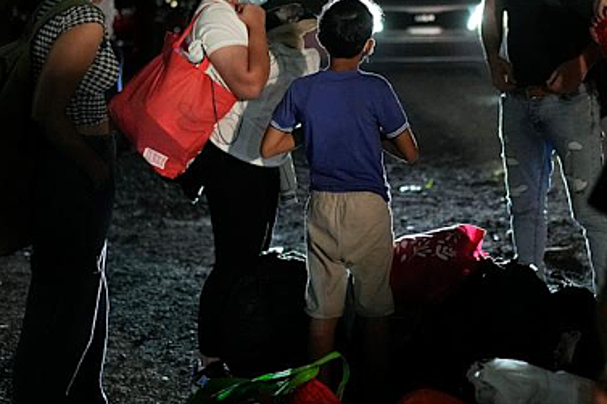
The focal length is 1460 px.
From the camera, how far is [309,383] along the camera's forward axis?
4424 mm

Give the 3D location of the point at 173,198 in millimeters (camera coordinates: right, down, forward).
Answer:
(-916, -23, 10347)

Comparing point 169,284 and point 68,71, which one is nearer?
point 68,71

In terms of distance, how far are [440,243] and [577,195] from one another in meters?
0.72

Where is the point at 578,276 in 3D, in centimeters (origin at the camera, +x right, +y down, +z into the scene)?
(145, 39, 762)

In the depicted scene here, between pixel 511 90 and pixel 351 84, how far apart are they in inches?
48.1

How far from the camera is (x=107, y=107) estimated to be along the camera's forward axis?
5.13 metres

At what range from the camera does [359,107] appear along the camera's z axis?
5142 mm

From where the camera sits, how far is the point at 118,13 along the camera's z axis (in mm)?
18877

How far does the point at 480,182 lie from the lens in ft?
34.9

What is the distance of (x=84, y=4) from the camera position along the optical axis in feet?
15.8

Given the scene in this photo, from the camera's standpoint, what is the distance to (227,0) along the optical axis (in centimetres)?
540

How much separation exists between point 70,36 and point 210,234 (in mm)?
4434

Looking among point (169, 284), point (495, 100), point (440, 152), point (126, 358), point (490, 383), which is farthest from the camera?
point (495, 100)

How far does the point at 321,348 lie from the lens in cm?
534

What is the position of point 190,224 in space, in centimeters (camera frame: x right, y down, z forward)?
(-73, 15, 948)

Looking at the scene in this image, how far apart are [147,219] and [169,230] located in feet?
1.40

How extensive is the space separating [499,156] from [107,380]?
242 inches

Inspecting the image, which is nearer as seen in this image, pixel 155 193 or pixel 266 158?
pixel 266 158

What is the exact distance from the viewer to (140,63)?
19.1 m

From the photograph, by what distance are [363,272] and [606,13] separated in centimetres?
134

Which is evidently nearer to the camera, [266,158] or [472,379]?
[472,379]

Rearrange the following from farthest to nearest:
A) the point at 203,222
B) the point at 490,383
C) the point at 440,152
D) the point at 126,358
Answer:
the point at 440,152, the point at 203,222, the point at 126,358, the point at 490,383
